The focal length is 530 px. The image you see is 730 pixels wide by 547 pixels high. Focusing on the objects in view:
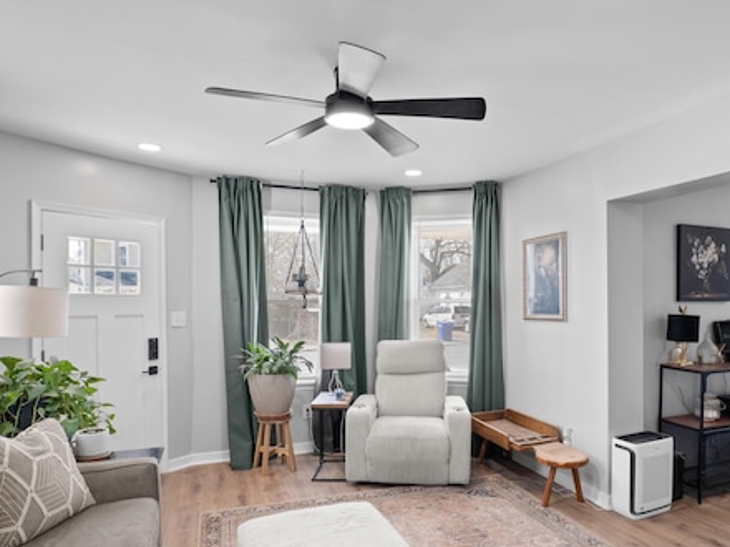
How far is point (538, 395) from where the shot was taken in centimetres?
423

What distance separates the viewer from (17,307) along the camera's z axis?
270 centimetres

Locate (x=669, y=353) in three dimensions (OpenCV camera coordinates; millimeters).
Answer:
(2308, 608, 3805)

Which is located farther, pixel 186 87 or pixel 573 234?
pixel 573 234

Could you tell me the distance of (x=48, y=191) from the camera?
3.92 m

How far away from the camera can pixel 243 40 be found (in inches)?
89.8

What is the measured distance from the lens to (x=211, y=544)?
3.10 metres

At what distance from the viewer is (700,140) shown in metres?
2.78

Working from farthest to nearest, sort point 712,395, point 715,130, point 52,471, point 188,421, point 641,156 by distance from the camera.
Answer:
point 188,421 → point 712,395 → point 641,156 → point 715,130 → point 52,471

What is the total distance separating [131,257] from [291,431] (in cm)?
199

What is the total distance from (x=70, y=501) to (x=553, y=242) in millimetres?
3455

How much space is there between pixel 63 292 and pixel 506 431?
3195mm

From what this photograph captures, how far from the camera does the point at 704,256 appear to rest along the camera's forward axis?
12.9 feet

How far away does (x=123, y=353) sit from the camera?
425 cm

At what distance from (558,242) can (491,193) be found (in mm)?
960

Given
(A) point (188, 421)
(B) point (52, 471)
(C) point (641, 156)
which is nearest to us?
(B) point (52, 471)

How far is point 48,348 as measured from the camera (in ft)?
12.8

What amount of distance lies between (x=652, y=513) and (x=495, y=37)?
3043mm

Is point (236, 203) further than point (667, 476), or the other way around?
point (236, 203)

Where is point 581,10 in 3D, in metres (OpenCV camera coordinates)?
(0.81, -0.97, 1.95)

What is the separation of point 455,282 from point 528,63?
2.85 metres

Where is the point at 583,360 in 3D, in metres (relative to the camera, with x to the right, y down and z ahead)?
(1.59, 0.63, 3.70)

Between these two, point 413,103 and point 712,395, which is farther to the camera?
point 712,395
